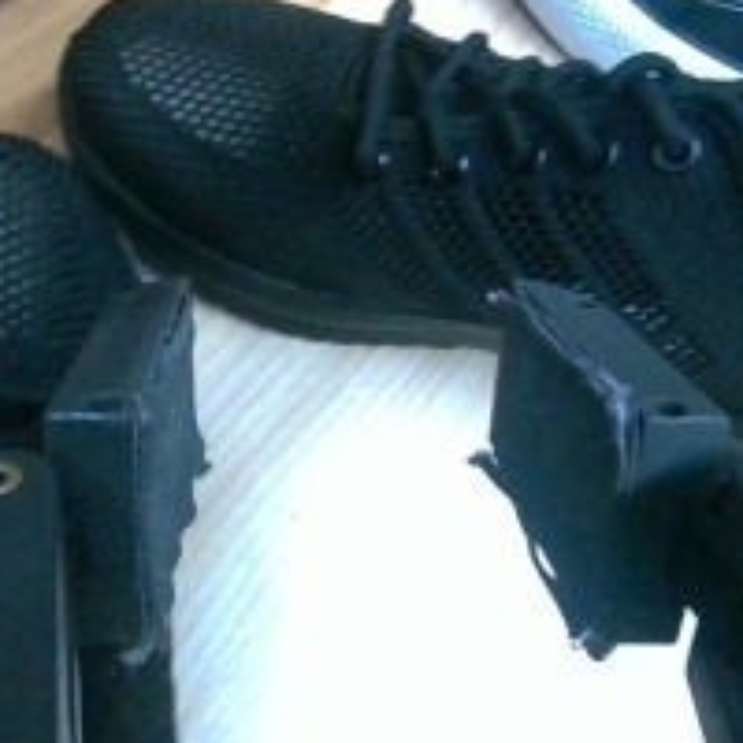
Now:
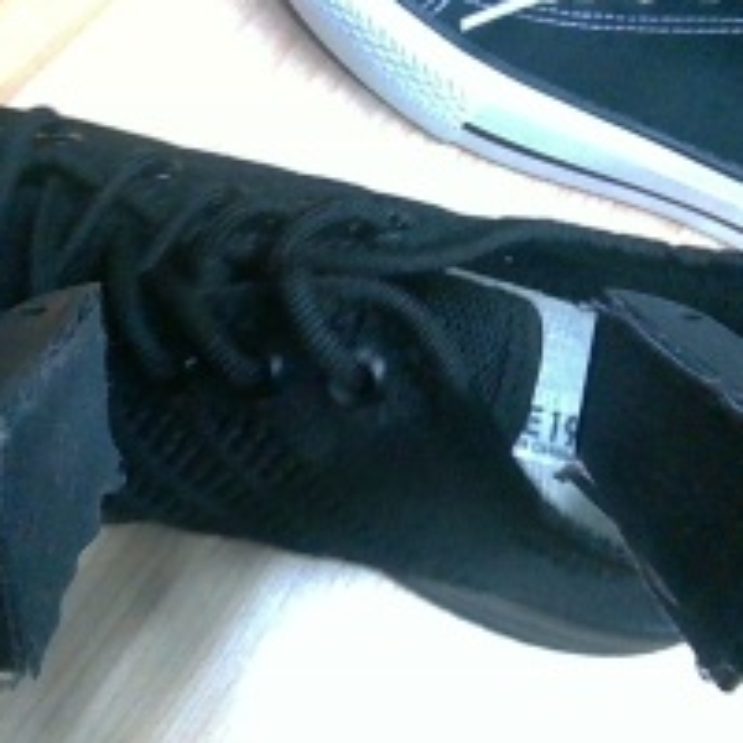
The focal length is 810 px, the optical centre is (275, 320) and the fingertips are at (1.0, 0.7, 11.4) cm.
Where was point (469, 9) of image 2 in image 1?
out of view
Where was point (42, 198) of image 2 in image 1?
[406, 54]
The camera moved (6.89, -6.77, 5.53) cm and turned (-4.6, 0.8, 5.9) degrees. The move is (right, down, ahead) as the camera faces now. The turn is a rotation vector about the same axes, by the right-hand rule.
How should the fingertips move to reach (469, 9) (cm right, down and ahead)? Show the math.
Match in image 1: out of view, so can't triangulate
Estimated depth ~ 22.4 cm
Right of the camera = (x - centre x) * depth / focal length = (469 - 275) * 22.4 / 810 = 5.4 cm
Down from the camera = (y - centre y) * depth / focal length = (9 - 320) * 22.4 / 810 = -8.6 cm
Offset = (right, down, depth) - fingertips = (5.4, -8.6, 22.4) - (1.0, 0.7, 11.4) = (4.4, -9.3, 11.0) cm
Between the fingers? no
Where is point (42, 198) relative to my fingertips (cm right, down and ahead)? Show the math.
Match in image 1: (406, 54)
Lens distortion: small
Without the rotation = (406, 54) rotated by (4.6, -0.8, -5.9) degrees = (366, -31)
Shift in x = 366 - 42 = 324 px
Pixels from centre = 366 - 275 = 91 px
Depth = (focal length * move right - pixels from centre * move ahead) / shift = (810 * 6.89 - 91 * 5.53) / 324 = (5580.9 - 503.23) / 324 = 5077.67 / 324 = 15.7 cm
Right of the camera = (x - centre x) * depth / focal length = (42 - 275) * 15.7 / 810 = -4.5 cm
Down from the camera = (y - centre y) * depth / focal length = (198 - 320) * 15.7 / 810 = -2.4 cm
Offset = (right, down, depth) - fingertips = (-4.5, -2.4, 15.7) - (1.0, 0.7, 11.4) = (-5.5, -3.1, 4.3) cm
Between the fingers? no
